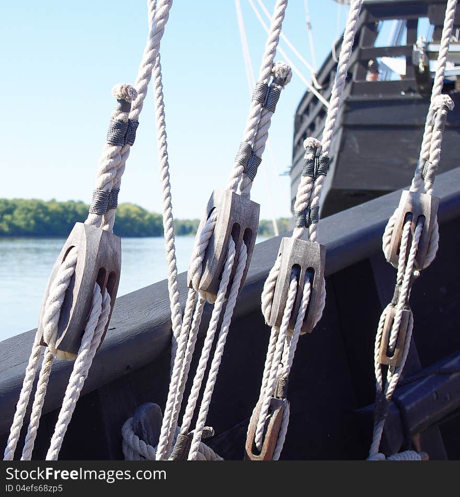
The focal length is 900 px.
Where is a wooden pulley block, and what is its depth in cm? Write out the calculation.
Location: (84, 282)
Opposite edges: (64, 351), (100, 228)
Apparent span = √((100 - 64)² + (351 - 228)²) = 128 px
Real span ≈ 24.0 cm
Depth = focal length · real span / apparent span = 900 · 24.0 / 128 = 168.8 cm
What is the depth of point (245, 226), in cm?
180.6
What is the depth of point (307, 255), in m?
1.896
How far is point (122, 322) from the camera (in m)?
1.996
